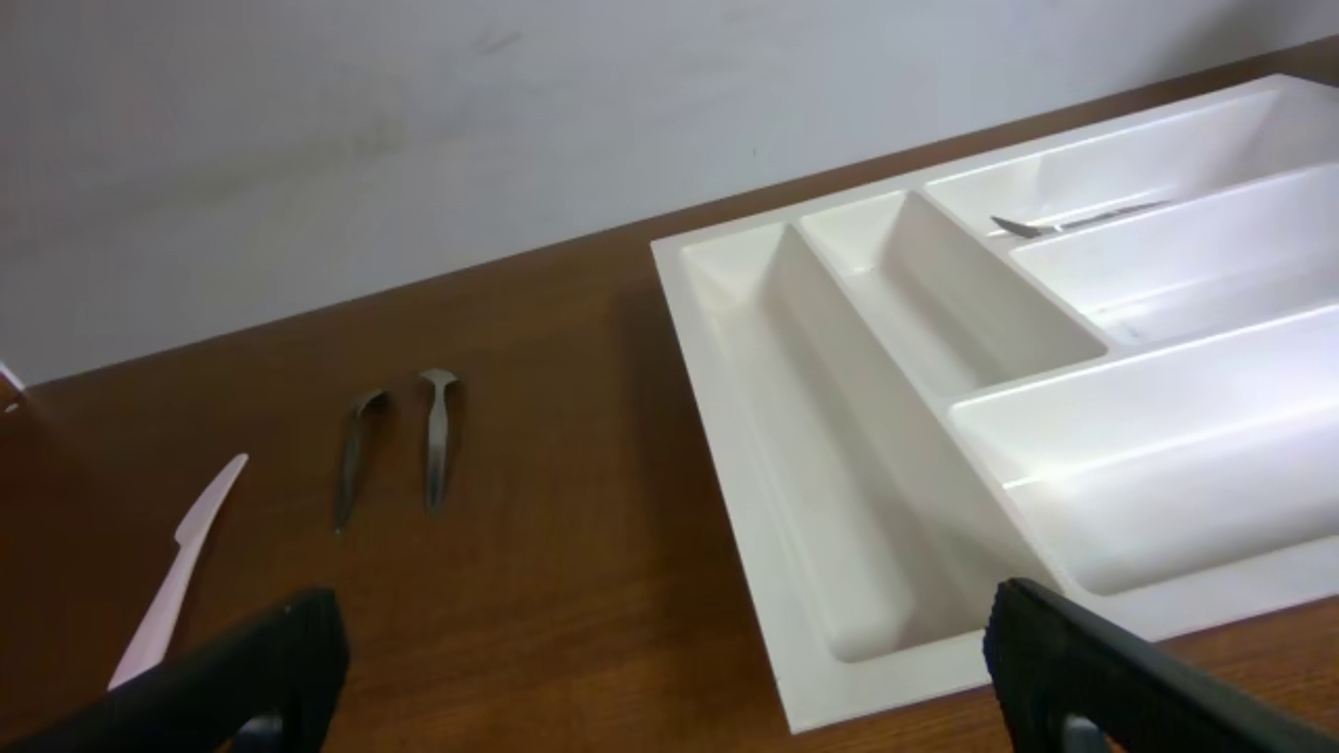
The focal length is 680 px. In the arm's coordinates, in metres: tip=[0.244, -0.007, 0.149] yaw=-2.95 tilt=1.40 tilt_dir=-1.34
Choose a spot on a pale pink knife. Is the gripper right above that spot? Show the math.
Pale pink knife: pixel (147, 649)
Going straight down, the gripper lands: below the picture
Offset right in the picture ≈ -0.298 m
Offset up in the picture ≈ 0.130 m
Picture right, in the arm's axes = (cos(yaw), sin(yaw)) = (cos(-2.95), sin(-2.95)) = (-0.982, -0.190)
Picture up, in the arm's axes = (-sin(yaw), cos(yaw)) = (0.190, -0.982)
Move = offset right × picture right + offset up × picture up = -0.298 × (-0.982, -0.190) + 0.130 × (0.190, -0.982) = (0.317, -0.071) m
Goal = tip + move = (0.244, -0.007) + (0.317, -0.071) = (0.561, -0.078) m
Distance to move = √(0.317² + (-0.071)²) = 0.325 m
Lined up (within 0.02 m)? 0.325 ≥ 0.02, so no
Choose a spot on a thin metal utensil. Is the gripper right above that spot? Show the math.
Thin metal utensil: pixel (373, 398)
Going straight down, the gripper lands: below the picture
Offset right in the picture ≈ -0.247 m
Offset up in the picture ≈ 0.315 m
Picture right, in the arm's axes = (cos(yaw), sin(yaw)) = (cos(-2.95), sin(-2.95)) = (-0.982, -0.190)
Picture up, in the arm's axes = (-sin(yaw), cos(yaw)) = (0.190, -0.982)
Move = offset right × picture right + offset up × picture up = -0.247 × (-0.982, -0.190) + 0.315 × (0.190, -0.982) = (0.302, -0.262) m
Goal = tip + move = (0.244, -0.007) + (0.302, -0.262) = (0.546, -0.269) m
Distance to move = √(0.302² + (-0.262)²) = 0.400 m
Lined up (within 0.02 m)? 0.400 ≥ 0.02, so no
